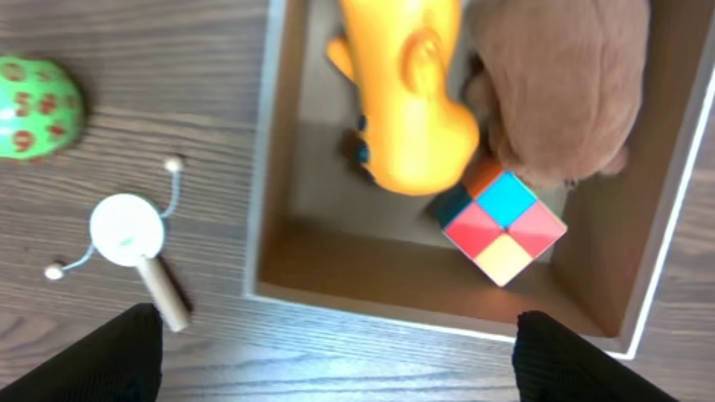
Moving sideways at a steady speed, the brown plush toy seen at (559, 33) would exit the picture slowest by heading which way, left or right?
left
Facing the same way as the lens, would the brown plush toy seen at (559, 33) be off to your left or right?
right
